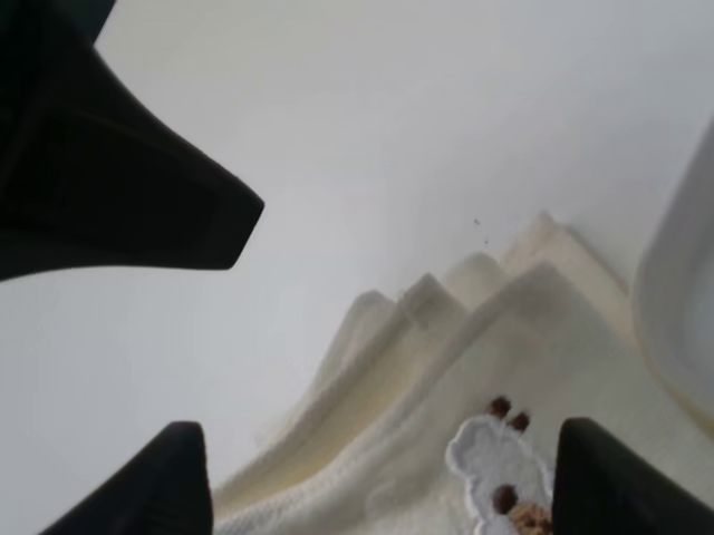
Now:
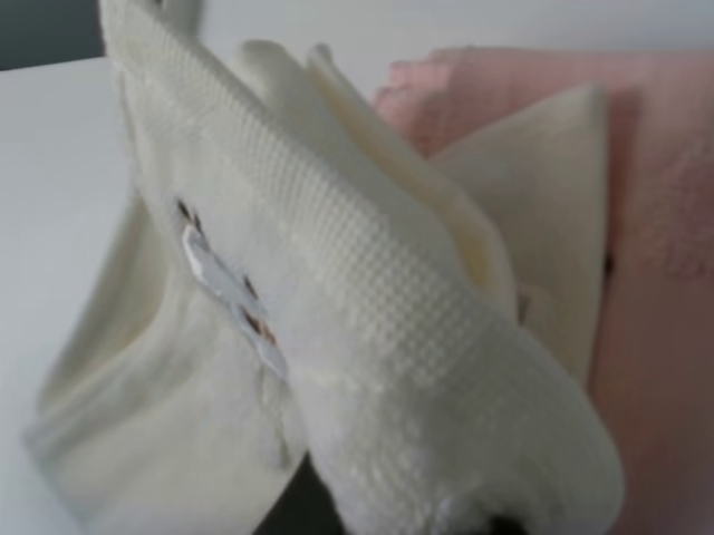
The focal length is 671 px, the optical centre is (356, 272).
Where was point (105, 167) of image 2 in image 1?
out of view
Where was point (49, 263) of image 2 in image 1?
[521, 25]
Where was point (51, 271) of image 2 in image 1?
[526, 34]
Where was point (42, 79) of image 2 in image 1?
out of view
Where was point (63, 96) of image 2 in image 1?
out of view
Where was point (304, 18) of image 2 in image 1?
out of view
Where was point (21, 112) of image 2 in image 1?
out of view
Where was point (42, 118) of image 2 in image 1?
out of view
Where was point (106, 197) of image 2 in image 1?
out of view
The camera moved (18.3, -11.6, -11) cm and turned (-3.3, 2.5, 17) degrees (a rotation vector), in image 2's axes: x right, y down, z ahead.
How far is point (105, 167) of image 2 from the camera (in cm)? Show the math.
In image 1: out of view, so can't triangulate
Depth by eye ~ 33.7 cm
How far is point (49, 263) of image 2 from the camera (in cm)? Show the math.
In image 1: (521, 25)
Lens distortion: small
Without the rotation = (521, 25) rotated by (3.3, -2.5, -17) degrees = (408, -52)
Shift in x = 408 - 49 = 359 px
Pixels from centre = 408 - 356 = 52 px
Depth = (focal length * move right - pixels from centre * move ahead) / shift = (671 * 18.3 - 52 * (-11)) / 359 = (12279.3 - (-572)) / 359 = 12851.3 / 359 = 35.8 cm
